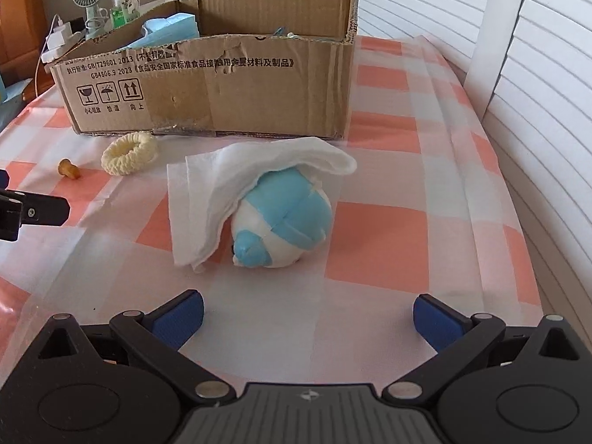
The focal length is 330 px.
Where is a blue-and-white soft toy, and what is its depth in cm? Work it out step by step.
Position in the image: (282, 218)
Opposite edges: (232, 220), (332, 214)
Span in pixels = √((332 - 232)² + (220 - 214)²) = 100 px
Physical span ≈ 4.5 cm
Distance = focal length · physical span / span in pixels = 330 · 4.5 / 100 = 14.8 cm
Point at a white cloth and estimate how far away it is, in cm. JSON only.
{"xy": [222, 189], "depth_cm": 14.5}
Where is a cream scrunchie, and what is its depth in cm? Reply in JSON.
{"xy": [126, 155], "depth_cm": 20.4}
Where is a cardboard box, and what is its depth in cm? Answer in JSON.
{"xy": [241, 78], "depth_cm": 20.2}
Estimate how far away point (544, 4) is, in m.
0.202
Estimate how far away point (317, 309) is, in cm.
15.0
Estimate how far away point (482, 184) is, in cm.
21.3
